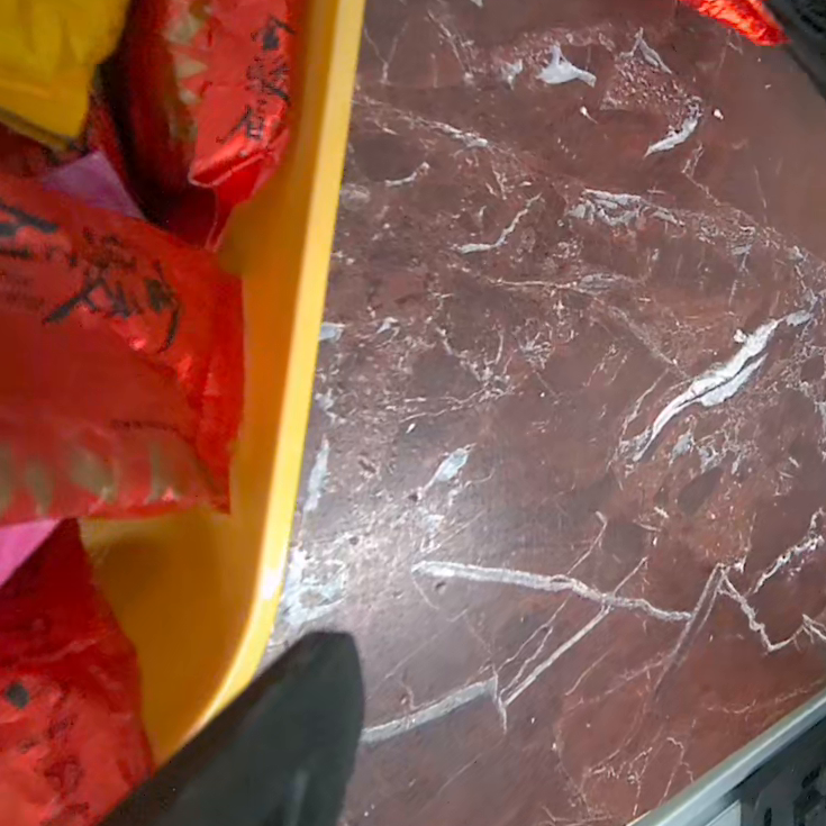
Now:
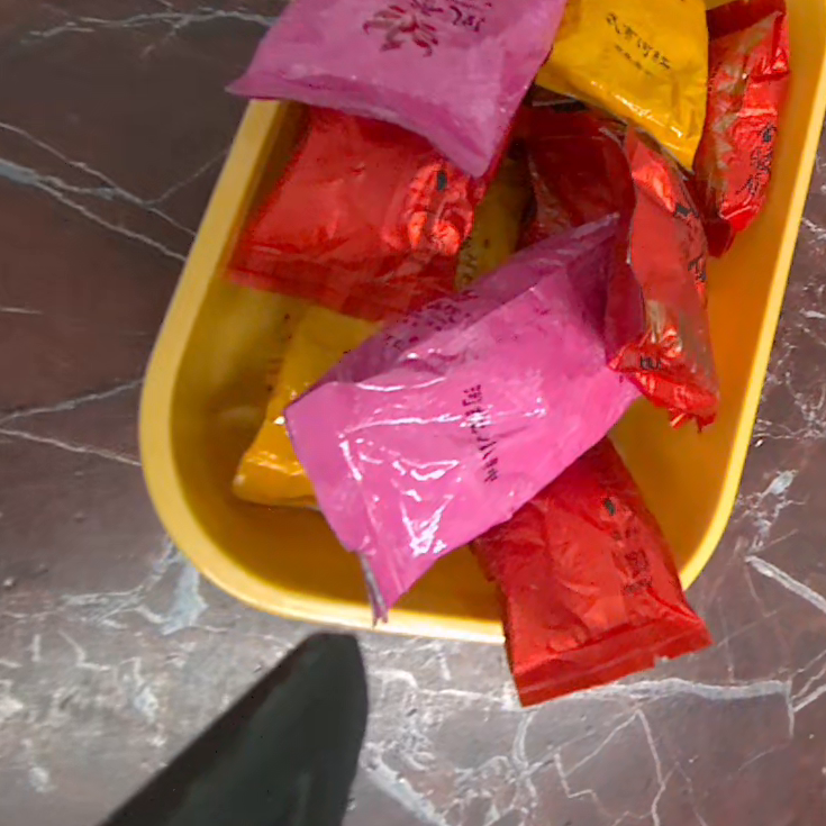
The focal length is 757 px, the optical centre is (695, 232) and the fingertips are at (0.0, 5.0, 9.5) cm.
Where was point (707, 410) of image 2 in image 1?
[182, 499]
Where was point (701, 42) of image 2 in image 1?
out of view
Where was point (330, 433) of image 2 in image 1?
out of view
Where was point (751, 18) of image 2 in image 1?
out of view
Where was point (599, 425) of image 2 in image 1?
out of view
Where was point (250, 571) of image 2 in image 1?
out of view
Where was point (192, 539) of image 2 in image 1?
out of view
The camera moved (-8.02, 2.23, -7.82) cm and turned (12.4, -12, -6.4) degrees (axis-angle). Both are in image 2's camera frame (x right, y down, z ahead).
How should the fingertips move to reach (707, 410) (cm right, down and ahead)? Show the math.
Match in image 1: (182, 499)
Lens distortion: small
Corrected for the turn = (182, 499) rotated by (-12.4, 12, 6.4) degrees = (320, 604)
Parallax in x = 320 − 707 = -387 px
Pixels from centre = 320 − 695 = -375 px
Depth = (focal length × move right − pixels from centre × move ahead) ÷ parallax = (757 × (-8.02) − (-375) × (-7.82)) ÷ (-387) = (-6071.14 − 2932.5) ÷ (-387) = -9003.64 ÷ (-387) = 23.3 cm
Right of the camera ≈ 0.4 cm
Down from the camera ≈ 5.1 cm
Offset = (right, down, depth) − fingertips = (0.4, 5.1, 23.3) − (0.0, 5.0, 9.5) = (0.4, 0.1, 13.8) cm
Between the fingers? no
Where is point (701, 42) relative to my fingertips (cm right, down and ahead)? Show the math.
Match in image 1: out of view, so can't triangulate
Estimated depth ≈ 26.8 cm
Right of the camera ≈ 0.2 cm
Down from the camera ≈ -6.3 cm
Offset = (right, down, depth) − fingertips = (0.2, -6.3, 26.8) − (0.0, 5.0, 9.5) = (0.2, -11.3, 17.3) cm
Between the fingers? no
